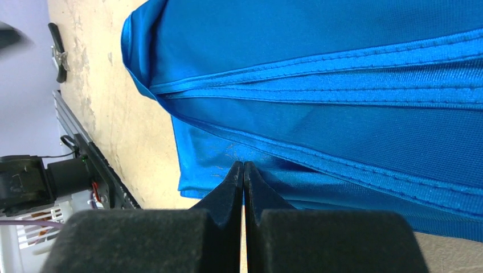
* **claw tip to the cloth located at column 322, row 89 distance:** 6.4 cm
